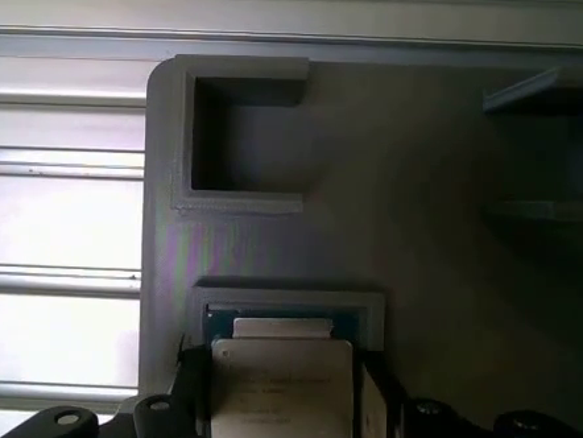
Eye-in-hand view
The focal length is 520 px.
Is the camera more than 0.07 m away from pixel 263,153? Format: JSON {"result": true}
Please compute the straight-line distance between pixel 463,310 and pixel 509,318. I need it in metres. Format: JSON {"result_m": 0.015}
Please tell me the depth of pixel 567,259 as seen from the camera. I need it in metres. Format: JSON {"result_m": 0.173}
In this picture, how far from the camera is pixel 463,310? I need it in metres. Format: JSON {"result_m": 0.171}
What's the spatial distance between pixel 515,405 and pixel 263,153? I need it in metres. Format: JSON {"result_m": 0.114}
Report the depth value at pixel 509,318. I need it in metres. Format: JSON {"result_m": 0.173}
